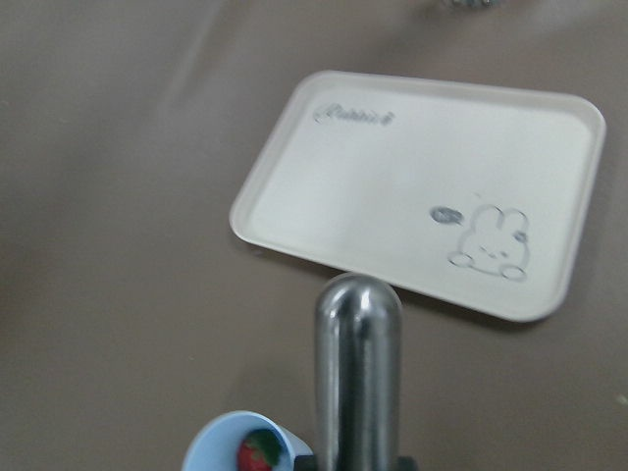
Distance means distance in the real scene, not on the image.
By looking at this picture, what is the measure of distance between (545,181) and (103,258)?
45.0 centimetres

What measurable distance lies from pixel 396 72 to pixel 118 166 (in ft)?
1.151

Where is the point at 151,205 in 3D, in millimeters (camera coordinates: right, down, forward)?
(-185, -32, 513)

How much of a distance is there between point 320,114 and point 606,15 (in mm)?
304

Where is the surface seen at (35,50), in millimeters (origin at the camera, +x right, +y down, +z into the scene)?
(-462, -304, 748)

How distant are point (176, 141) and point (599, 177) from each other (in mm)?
444

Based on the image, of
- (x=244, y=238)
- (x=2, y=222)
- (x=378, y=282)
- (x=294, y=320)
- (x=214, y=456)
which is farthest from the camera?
(x=2, y=222)

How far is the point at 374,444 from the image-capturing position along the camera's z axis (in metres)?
0.097

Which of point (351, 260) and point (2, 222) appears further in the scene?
point (2, 222)

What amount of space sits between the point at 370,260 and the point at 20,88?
2.113 ft

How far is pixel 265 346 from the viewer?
0.399m

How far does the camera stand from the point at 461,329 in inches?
14.10

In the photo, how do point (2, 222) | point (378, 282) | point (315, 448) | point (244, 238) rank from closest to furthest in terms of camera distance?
point (378, 282) → point (315, 448) → point (244, 238) → point (2, 222)

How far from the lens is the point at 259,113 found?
530 mm

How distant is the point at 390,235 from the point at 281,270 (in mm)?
107

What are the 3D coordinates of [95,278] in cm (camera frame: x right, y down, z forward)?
(-23.7, 4.8, 48.9)

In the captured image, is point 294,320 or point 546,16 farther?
point 546,16

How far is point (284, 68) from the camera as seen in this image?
0.553m

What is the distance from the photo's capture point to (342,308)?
9.6cm

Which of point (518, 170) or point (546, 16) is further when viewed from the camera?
point (546, 16)

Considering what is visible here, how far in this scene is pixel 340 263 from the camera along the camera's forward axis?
40.6 cm

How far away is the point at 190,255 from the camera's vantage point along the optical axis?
1.530ft

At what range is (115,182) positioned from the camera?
54.8 centimetres
